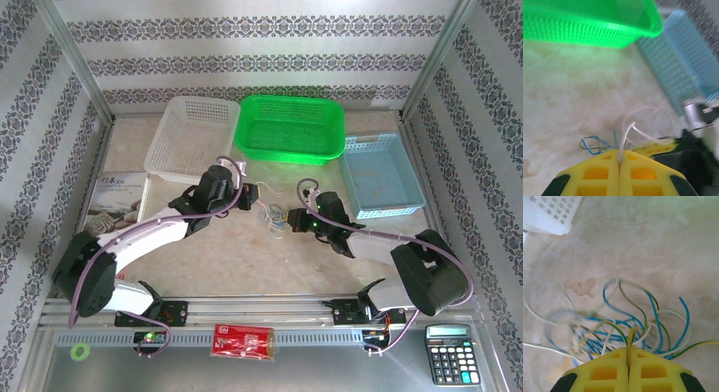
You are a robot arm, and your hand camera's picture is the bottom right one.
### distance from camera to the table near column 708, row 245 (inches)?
5.3 in or so.

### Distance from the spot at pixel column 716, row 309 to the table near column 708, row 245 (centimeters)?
Roughly 5.6 cm.

